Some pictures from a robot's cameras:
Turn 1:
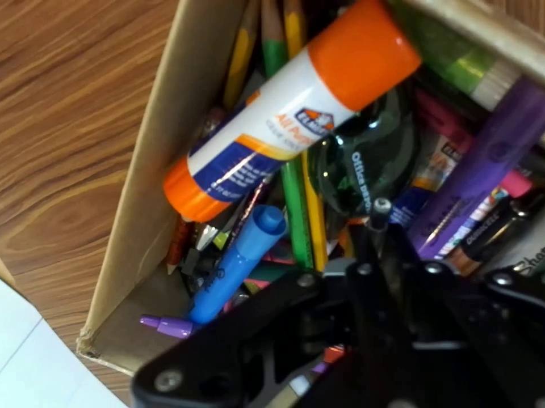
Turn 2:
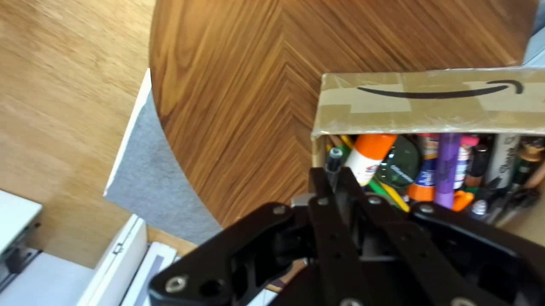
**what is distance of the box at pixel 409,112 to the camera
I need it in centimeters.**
23.9 centimeters

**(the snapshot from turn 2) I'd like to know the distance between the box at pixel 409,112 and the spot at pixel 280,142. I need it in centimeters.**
17.5 centimeters

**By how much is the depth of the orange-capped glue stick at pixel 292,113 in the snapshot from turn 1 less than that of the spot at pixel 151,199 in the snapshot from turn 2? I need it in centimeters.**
104.3 centimeters

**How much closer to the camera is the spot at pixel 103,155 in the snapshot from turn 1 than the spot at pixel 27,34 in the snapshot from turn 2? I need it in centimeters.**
104.6 centimeters

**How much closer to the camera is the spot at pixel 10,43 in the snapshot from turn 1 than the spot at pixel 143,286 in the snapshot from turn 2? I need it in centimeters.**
169.9 centimeters

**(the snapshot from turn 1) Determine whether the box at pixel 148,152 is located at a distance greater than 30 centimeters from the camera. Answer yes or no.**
No

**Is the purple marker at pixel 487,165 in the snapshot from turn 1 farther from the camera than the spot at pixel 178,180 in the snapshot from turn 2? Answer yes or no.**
No

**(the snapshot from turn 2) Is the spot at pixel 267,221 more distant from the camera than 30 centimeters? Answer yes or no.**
No

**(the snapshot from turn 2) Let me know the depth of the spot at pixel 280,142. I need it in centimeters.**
38.4 centimeters

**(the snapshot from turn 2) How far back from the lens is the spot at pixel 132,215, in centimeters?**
195.1 centimeters

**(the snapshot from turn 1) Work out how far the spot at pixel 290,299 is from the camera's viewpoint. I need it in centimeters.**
11.0 centimeters

